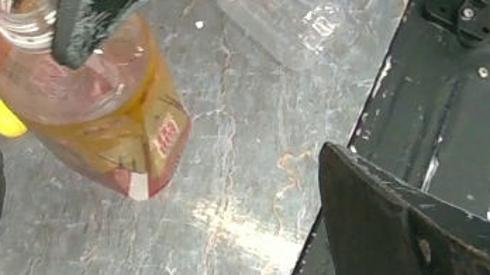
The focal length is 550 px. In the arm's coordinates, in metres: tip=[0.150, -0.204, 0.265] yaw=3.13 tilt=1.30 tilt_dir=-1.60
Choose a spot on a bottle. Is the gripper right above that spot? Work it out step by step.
Bottle: pixel (111, 116)
Going straight down, the gripper lands at: (147, 273)
Gap right in the picture ≈ -0.017 m
Gap up in the picture ≈ 0.033 m
Picture right, in the arm's axes = (cos(yaw), sin(yaw)) = (cos(3.13), sin(3.13)) = (-1.000, 0.012)
Picture up, in the arm's axes = (-sin(yaw), cos(yaw)) = (-0.012, -1.000)
Move = gap right × picture right + gap up × picture up = -0.017 × (-1.000, 0.012) + 0.033 × (-0.012, -1.000) = (0.017, -0.033) m
Target = tip + move = (0.150, -0.204) + (0.017, -0.033) = (0.167, -0.237) m
Distance to move = √(0.017² + (-0.033)²) = 0.037 m
Lined up (within 0.02 m)? 0.037 ≥ 0.02, so no
